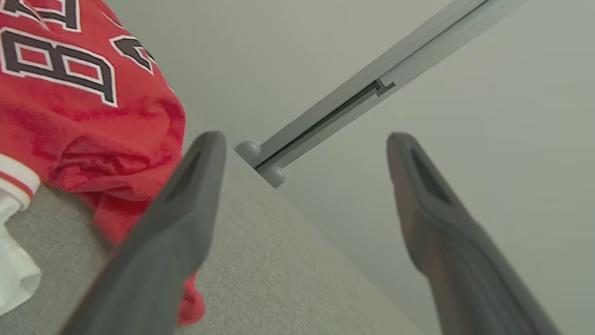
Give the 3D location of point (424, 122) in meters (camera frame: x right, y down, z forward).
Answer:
(0.224, -0.080, 0.741)

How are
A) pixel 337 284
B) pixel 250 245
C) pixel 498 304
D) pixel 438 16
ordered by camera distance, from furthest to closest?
pixel 438 16 → pixel 337 284 → pixel 250 245 → pixel 498 304

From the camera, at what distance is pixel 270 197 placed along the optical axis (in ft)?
1.527

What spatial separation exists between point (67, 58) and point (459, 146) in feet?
2.190

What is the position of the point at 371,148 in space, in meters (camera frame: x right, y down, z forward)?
(0.136, -0.035, 0.775)

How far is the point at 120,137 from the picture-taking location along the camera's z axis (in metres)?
0.265

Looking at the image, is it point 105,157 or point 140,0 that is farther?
point 140,0

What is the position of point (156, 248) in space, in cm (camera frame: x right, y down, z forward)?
(-2.4, 1.4, 7.6)

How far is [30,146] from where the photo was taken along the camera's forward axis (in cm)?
22.8

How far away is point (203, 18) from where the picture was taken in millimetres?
673

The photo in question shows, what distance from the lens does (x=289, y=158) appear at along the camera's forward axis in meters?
0.799

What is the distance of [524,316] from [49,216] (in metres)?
0.244

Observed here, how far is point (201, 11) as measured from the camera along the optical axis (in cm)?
66.7

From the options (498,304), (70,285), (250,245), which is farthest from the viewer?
(250,245)

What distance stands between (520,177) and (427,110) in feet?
0.762

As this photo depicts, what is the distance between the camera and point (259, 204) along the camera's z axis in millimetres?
433

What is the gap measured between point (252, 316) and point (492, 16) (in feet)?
1.900

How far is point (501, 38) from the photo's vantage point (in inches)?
25.80

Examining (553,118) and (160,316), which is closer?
(160,316)

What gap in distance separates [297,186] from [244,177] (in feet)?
1.270

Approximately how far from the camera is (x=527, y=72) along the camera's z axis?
68.1cm

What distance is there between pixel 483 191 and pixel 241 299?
624 mm

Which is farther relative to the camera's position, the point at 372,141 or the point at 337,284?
the point at 372,141
